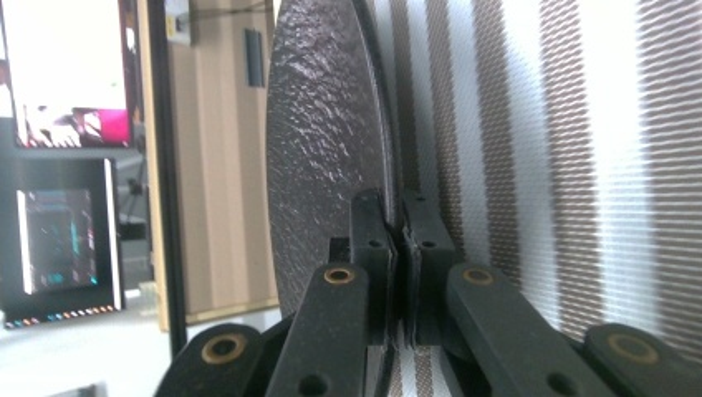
A string stretched from the plate located at (x=323, y=149) to the mat located at (x=538, y=166) would measure 94 mm.
Looking through the camera, the mat located at (x=538, y=166) is about 101 mm away.
distance from the point at (x=209, y=119) to the point at (x=418, y=177) is roughly 1214 mm
